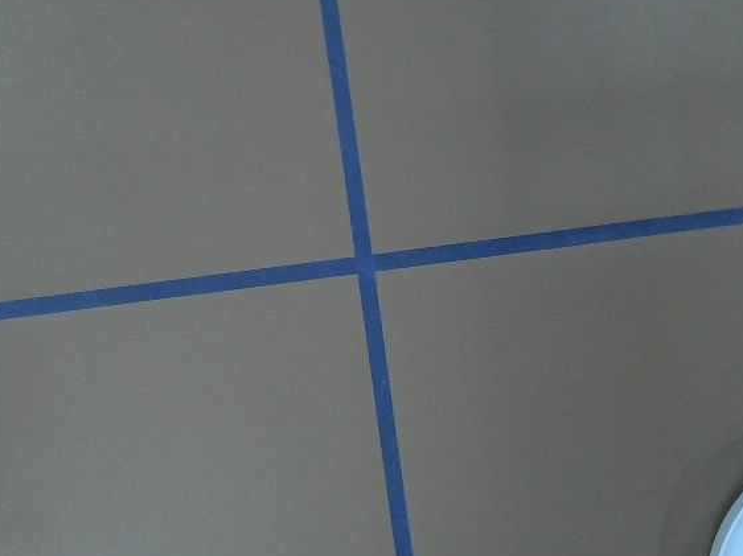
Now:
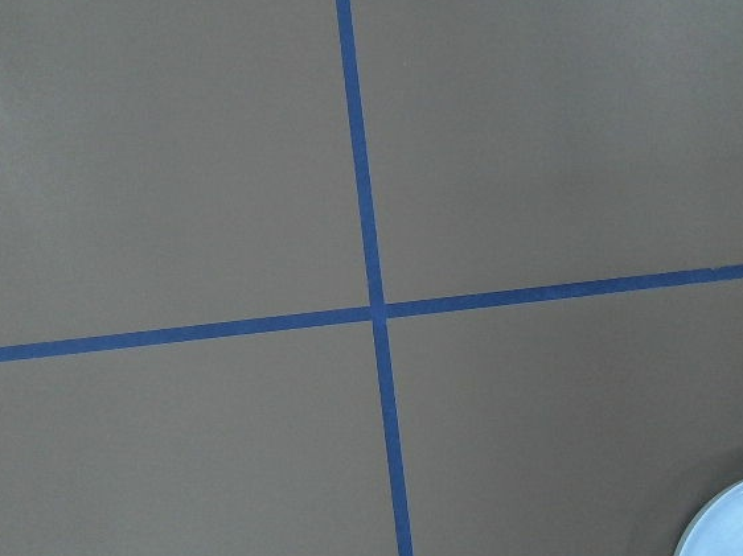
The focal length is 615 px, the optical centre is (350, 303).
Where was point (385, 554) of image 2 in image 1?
[379, 545]
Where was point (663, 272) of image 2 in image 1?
[700, 211]
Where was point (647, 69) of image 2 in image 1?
out of view
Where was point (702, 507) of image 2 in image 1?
out of view
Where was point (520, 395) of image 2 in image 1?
[534, 358]
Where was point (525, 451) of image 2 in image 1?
[541, 423]
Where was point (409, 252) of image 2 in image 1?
[402, 192]
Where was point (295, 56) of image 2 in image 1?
out of view
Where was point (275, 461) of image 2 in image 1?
[248, 441]
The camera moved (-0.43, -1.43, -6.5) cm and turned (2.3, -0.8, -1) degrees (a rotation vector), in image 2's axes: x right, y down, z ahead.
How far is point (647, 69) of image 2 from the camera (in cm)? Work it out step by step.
Same point in image 1: out of view, so can't triangulate
Depth ≈ 42.7 cm
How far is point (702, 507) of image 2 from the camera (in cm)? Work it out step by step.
Same point in image 1: out of view, so can't triangulate
Depth ≈ 40.9 cm
